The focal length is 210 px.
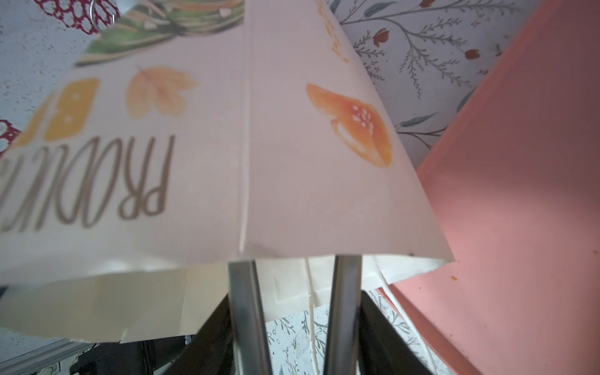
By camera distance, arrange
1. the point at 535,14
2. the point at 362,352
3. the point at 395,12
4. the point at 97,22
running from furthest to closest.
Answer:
the point at 97,22 > the point at 395,12 > the point at 535,14 > the point at 362,352

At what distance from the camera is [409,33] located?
193 mm

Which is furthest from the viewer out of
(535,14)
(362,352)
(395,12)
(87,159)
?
(395,12)

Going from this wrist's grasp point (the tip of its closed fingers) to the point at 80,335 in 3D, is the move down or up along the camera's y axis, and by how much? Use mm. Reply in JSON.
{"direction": "down", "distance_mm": 35}

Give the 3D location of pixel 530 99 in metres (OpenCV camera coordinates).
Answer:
(0.159, -0.053, 0.143)

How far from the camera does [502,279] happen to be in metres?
0.150

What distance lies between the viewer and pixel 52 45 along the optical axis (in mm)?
378

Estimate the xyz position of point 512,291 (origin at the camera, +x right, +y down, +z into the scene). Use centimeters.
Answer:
(15.1, 7.1, 14.7)

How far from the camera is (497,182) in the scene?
0.153 meters

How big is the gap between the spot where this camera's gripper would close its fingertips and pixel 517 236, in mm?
163

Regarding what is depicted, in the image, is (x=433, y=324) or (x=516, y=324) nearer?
(x=516, y=324)

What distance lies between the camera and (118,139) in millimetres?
60

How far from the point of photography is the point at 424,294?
179 millimetres

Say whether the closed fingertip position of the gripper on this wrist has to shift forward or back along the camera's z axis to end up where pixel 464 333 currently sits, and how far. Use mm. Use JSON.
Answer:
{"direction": "forward", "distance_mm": 68}

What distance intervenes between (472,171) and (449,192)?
0.021 m

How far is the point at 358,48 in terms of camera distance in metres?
0.222

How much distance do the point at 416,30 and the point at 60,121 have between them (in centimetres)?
24.6

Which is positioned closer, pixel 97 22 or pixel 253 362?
pixel 253 362

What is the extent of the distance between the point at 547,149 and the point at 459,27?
108mm

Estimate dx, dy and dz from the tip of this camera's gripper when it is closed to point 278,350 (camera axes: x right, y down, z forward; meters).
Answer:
(-0.025, 0.160, 0.187)

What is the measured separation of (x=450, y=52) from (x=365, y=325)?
0.206 metres

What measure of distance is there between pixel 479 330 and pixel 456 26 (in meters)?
0.224

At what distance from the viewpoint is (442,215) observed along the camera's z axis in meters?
0.171

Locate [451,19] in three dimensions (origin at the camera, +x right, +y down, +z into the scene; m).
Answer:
(0.128, -0.127, 0.174)

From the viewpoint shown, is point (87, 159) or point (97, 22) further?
point (97, 22)

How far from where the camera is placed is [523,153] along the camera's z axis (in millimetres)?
145
